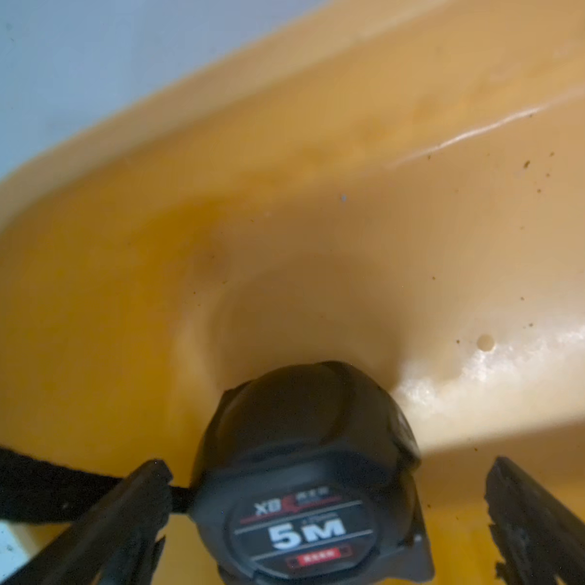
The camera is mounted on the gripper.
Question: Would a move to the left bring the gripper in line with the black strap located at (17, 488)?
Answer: Yes.

